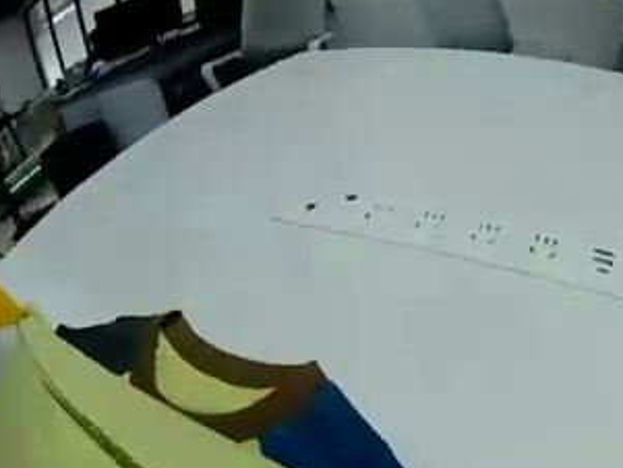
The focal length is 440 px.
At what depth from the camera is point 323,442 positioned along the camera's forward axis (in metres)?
0.182

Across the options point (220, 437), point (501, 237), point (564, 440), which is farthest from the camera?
point (501, 237)

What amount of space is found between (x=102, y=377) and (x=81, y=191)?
44.4cm

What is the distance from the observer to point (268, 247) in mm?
329

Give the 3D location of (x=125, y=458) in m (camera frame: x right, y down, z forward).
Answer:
(-0.108, 0.108, 0.199)

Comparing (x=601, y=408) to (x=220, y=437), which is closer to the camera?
(x=601, y=408)

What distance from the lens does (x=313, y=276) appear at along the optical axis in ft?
0.940

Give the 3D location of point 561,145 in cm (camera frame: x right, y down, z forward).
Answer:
(23.6, -10.0, 37.9)

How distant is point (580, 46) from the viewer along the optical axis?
1.844 metres

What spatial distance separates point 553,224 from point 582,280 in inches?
2.42

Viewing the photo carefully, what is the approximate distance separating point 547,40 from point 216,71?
1662 mm

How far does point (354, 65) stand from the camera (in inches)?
30.22

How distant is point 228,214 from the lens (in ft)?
1.277

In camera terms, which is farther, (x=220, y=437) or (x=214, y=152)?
(x=214, y=152)

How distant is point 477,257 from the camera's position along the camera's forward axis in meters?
0.265

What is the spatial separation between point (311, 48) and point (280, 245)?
1647 mm

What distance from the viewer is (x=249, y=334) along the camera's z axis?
25.8 centimetres

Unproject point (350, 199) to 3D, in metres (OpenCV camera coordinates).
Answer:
(0.031, -0.028, 0.357)

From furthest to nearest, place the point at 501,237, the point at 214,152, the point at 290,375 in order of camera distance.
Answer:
the point at 214,152, the point at 501,237, the point at 290,375

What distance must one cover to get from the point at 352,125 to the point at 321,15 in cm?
182.0

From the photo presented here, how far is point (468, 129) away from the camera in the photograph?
43.6cm

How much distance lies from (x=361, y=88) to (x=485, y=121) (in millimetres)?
231

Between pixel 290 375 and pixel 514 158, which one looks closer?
pixel 290 375
